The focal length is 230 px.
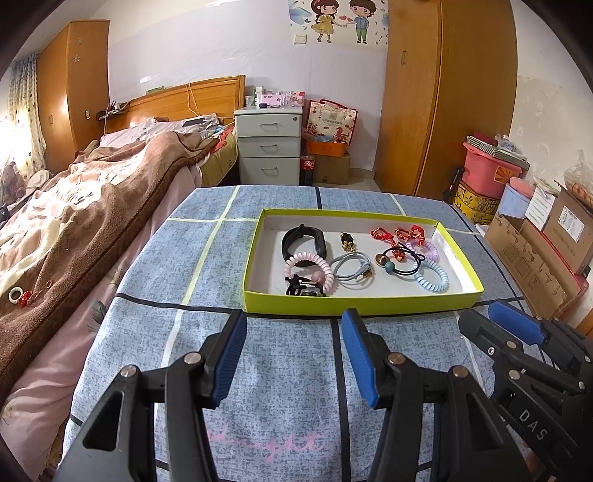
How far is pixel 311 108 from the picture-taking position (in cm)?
134.4

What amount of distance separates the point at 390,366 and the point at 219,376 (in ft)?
0.201

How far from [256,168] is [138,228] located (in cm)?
97.9

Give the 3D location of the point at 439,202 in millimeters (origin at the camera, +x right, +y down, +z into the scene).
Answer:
(330, -118, 428)

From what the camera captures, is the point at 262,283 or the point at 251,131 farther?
the point at 251,131

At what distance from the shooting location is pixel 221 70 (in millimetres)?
1260

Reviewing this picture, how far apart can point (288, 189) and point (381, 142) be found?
1.449 metres

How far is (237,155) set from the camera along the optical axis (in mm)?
1268

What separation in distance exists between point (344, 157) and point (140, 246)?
144.5 cm

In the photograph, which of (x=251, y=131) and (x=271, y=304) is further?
(x=251, y=131)

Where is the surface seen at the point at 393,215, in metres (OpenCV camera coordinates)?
(0.149, -0.058, 0.312)

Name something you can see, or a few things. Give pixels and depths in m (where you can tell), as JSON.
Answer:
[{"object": "yellow-green tray", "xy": [356, 305]}, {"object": "blue checked bedcover", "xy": [289, 371], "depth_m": 0.176}]

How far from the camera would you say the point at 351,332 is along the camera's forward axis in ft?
0.323

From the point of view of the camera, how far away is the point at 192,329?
0.199 metres

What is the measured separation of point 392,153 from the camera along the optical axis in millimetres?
1264

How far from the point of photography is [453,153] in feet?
2.748

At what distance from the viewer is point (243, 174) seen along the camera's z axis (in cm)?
137.2

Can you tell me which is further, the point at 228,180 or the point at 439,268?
the point at 228,180
